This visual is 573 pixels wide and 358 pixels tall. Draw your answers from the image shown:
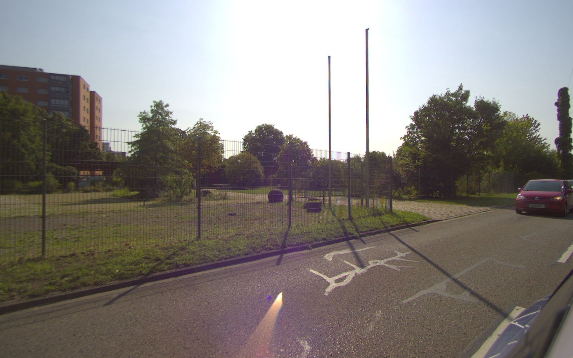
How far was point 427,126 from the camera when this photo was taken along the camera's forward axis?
985 inches

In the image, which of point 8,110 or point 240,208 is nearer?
point 240,208

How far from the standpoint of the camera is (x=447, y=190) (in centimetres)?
2104

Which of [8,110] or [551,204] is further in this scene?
[8,110]

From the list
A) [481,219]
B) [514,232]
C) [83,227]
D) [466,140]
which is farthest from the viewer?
[466,140]

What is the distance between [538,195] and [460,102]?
40.2 ft

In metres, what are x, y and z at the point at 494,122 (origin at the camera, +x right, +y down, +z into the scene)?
(16.29, -3.90, 22.73)

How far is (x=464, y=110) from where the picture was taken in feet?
74.5

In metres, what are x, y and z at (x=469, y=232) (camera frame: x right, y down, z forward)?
(5.00, 1.46, 7.94)

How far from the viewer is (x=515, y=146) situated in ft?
110

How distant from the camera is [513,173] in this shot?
1171 inches

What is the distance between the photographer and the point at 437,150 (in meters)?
23.3

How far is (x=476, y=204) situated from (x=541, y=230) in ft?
26.3

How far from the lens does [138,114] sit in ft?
95.7

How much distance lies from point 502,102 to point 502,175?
319 inches

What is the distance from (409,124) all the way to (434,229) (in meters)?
19.9

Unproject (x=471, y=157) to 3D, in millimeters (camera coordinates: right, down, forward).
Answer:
(13190, -1177, 20668)

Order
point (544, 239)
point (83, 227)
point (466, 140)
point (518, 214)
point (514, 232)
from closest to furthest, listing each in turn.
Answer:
point (544, 239) → point (514, 232) → point (83, 227) → point (518, 214) → point (466, 140)

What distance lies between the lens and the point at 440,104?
23.3 m

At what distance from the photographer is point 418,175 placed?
2200cm

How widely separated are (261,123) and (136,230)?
71.4 meters

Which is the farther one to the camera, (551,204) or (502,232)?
(551,204)

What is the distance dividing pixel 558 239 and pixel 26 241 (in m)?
12.2
